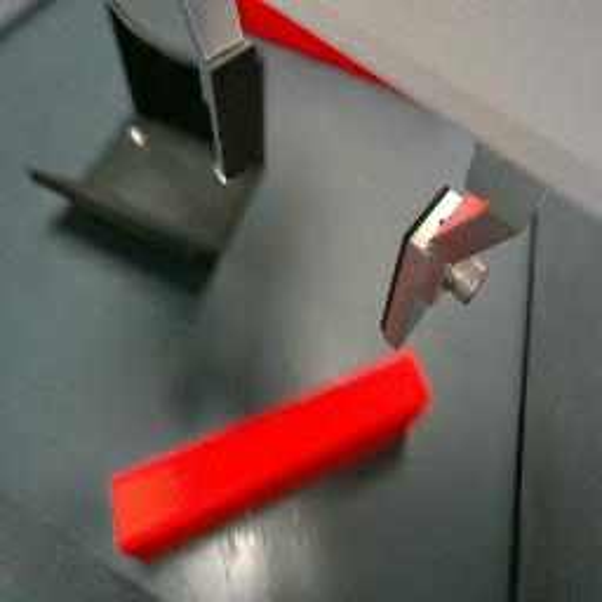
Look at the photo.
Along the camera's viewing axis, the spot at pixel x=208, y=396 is 8.5 inches out.
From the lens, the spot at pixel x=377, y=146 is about 12.4 inches away.
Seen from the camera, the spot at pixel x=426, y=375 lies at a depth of 9.0 inches.
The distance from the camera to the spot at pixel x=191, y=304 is 9.5 inches.
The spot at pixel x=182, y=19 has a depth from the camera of 15.0 inches.
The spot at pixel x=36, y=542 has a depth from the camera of 6.6 inches.
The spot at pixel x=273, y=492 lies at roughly 7.2 inches from the camera.
